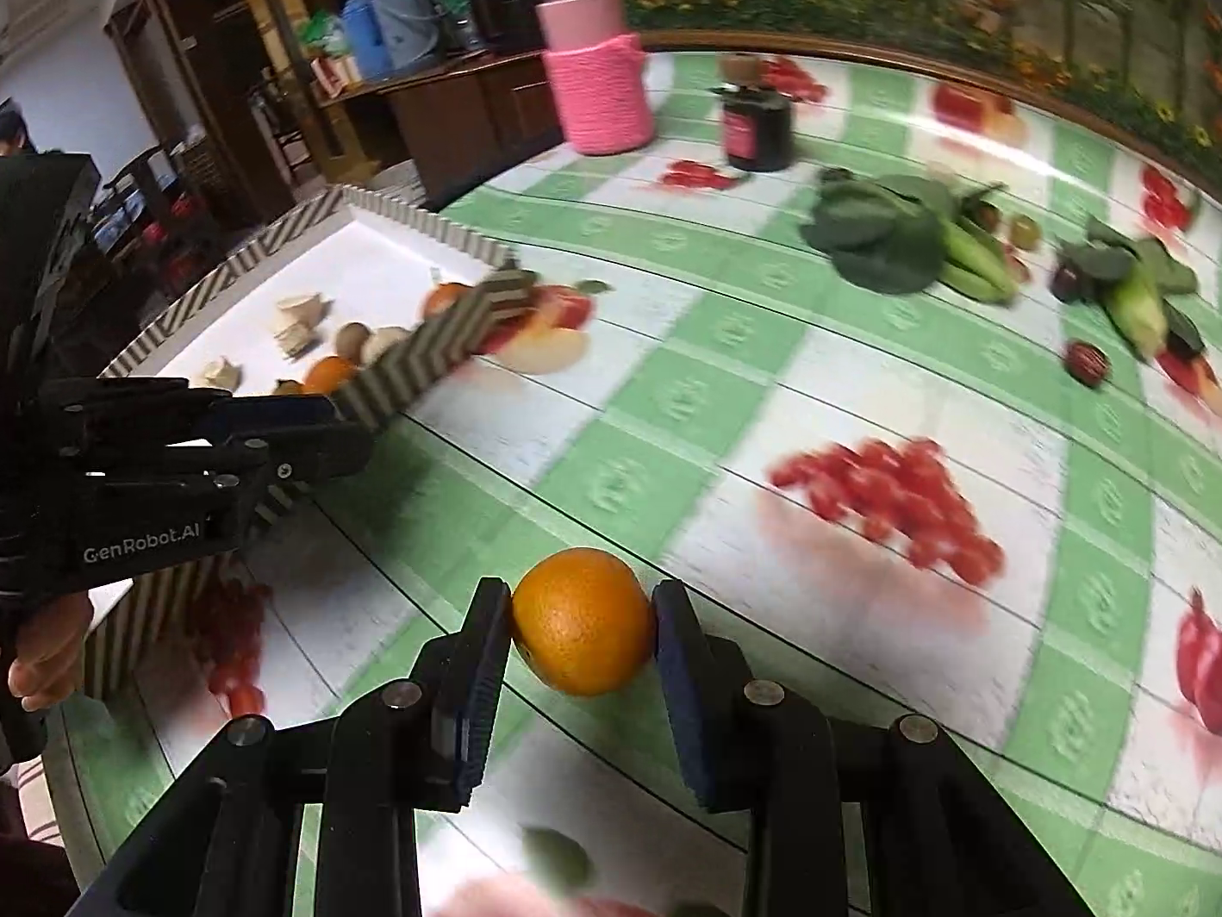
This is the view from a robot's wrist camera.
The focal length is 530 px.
Question: Would the large orange seen at (585, 624) need a longer hook than the smaller orange seen at (445, 293) to pull it in to the camera?
Answer: no

Question: Someone ordered these by distance from the lens, farthest first: the large orange seen at (585, 624), then the smaller orange seen at (445, 293). Is that correct or wrong?
Answer: wrong

Question: In a coordinate system for this image where y increases upward, would the large orange seen at (585, 624) get a lower y value than the smaller orange seen at (445, 293)?
Answer: yes

